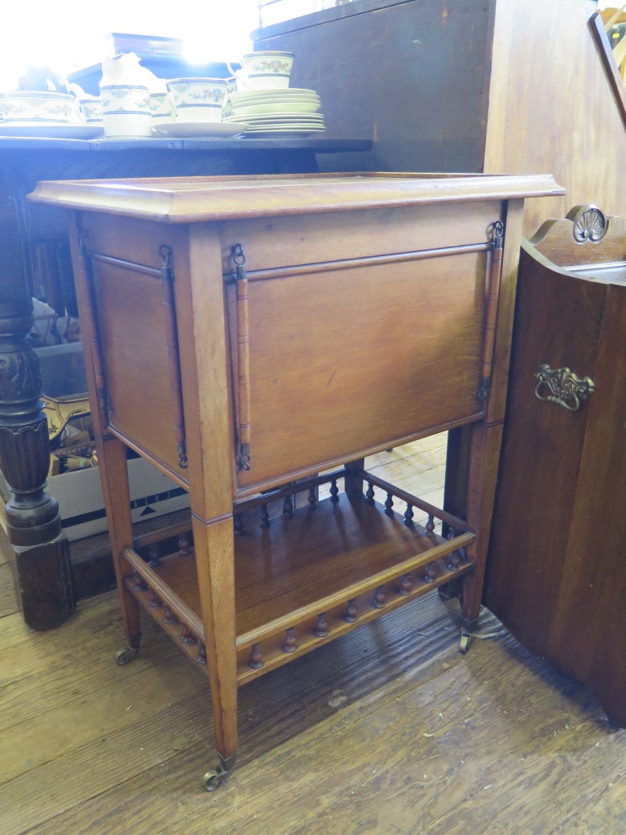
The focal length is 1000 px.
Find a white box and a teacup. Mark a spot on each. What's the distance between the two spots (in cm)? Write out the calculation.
White box: pixel (91, 498), depth ≈ 176.3 cm
Teacup: pixel (264, 70), depth ≈ 166.8 cm
Difference across the image ≈ 78.4 cm
Depth difference = 176.3 − 166.8 = 9.5 cm
Straight-line distance = √(difference across the image² + depth difference²) = √(78.4² + 9.5²) = 79.0 cm
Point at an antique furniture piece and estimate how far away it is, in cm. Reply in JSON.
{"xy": [297, 395], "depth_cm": 127.8}
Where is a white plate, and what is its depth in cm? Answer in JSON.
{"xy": [197, 129], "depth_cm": 155.7}
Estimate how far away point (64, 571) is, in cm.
169.9
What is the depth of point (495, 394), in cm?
150.0
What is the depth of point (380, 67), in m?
1.72
